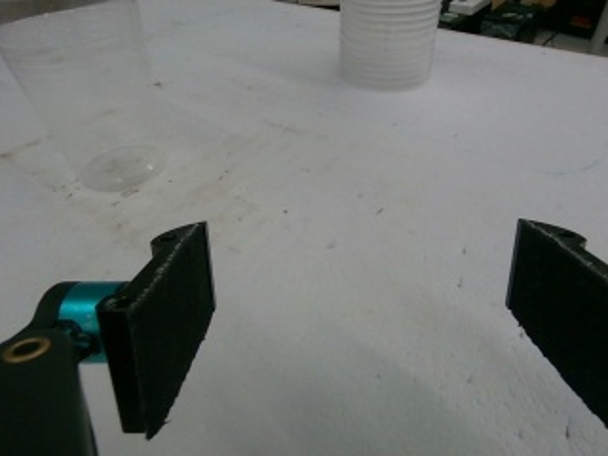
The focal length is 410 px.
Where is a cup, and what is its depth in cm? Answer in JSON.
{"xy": [69, 42], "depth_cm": 16.3}
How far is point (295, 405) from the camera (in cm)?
12.6
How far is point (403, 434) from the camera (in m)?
0.119
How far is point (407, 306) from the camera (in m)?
0.153
